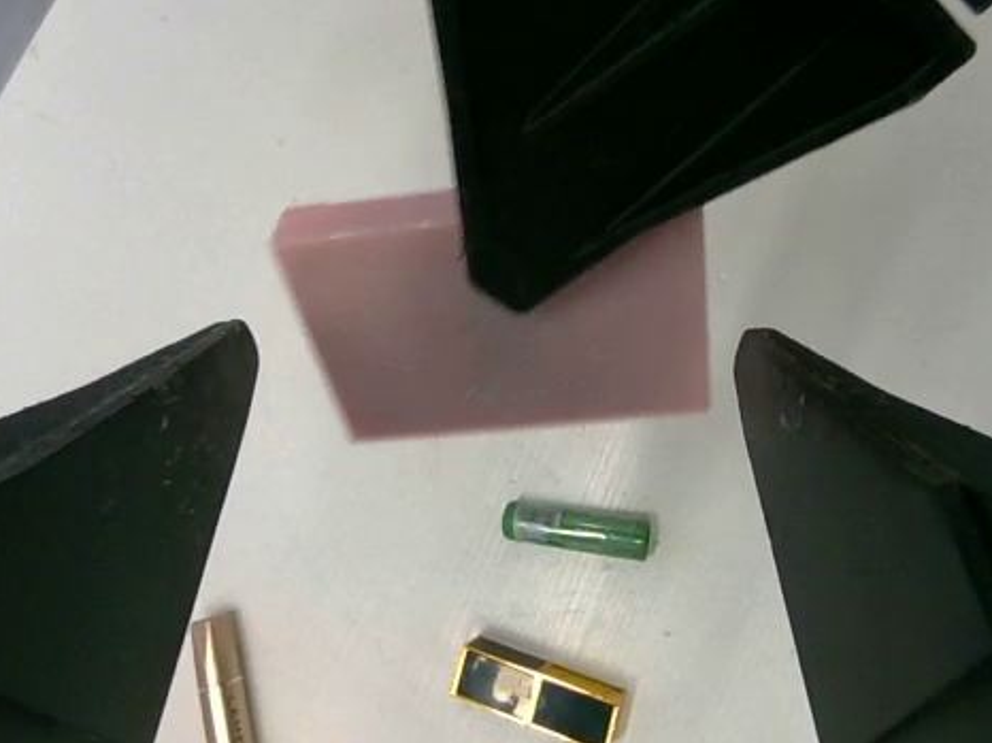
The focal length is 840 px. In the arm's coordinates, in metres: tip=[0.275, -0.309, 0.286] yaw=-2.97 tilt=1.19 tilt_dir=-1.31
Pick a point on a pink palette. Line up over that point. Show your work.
Pink palette: at (422, 354)
Spot straight below the gripper: (495, 344)
Error right in the picture ≈ -0.013 m
Error up in the picture ≈ -0.002 m
Picture right, in the arm's axes = (cos(yaw), sin(yaw)) = (cos(-2.97), sin(-2.97)) = (-0.985, -0.171)
Picture up, in the arm's axes = (-sin(yaw), cos(yaw)) = (0.171, -0.985)
Move = error right * picture right + error up * picture up = -0.013 * (-0.985, -0.171) + (-0.002) * (0.171, -0.985) = (0.012, 0.004) m
Target = tip + move = (0.275, -0.309) + (0.012, 0.004) = (0.287, -0.305) m
Distance to move = sqrt(0.012^2 + 0.004^2) = 0.013 m
Lined up before moving (within 0.02 m)? 0.013 < 0.02, so yes
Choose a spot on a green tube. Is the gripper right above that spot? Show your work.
Green tube: at (622, 535)
Spot straight below the gripper: (495, 344)
Error right in the picture ≈ -0.009 m (measured in the arm's xy plane; from this camera angle, the point appears right of the landing spot)
Error up in the picture ≈ -0.041 m
Picture right, in the arm's axes = (cos(yaw), sin(yaw)) = (cos(-2.97), sin(-2.97)) = (-0.985, -0.171)
Picture up, in the arm's axes = (-sin(yaw), cos(yaw)) = (0.171, -0.985)
Move = error right * picture right + error up * picture up = -0.009 * (-0.985, -0.171) + (-0.041) * (0.171, -0.985) = (0.002, 0.042) m
Target = tip + move = (0.275, -0.309) + (0.002, 0.042) = (0.277, -0.267) m
Distance to move = sqrt(0.002^2 + 0.042^2) = 0.042 m
Lined up (within 0.02 m)? 0.042 >= 0.02, so no
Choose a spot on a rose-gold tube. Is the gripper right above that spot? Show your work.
Rose-gold tube: at (224, 699)
Spot straight below the gripper: (495, 344)
Error right in the picture ≈ -0.206 m
Error up in the picture ≈ -0.120 m
Picture right, in the arm's axes = (cos(yaw), sin(yaw)) = (cos(-2.97), sin(-2.97)) = (-0.985, -0.171)
Picture up, in the arm's axes = (-sin(yaw), cos(yaw)) = (0.171, -0.985)
Move = error right * picture right + error up * picture up = -0.206 * (-0.985, -0.171) + (-0.120) * (0.171, -0.985) = (0.182, 0.153) m
Target = tip + move = (0.275, -0.309) + (0.182, 0.153) = (0.457, -0.156) m
Distance to move = sqrt(0.182^2 + 0.153^2) = 0.238 m
Lined up (within 0.02 m)? 0.238 >= 0.02, so no
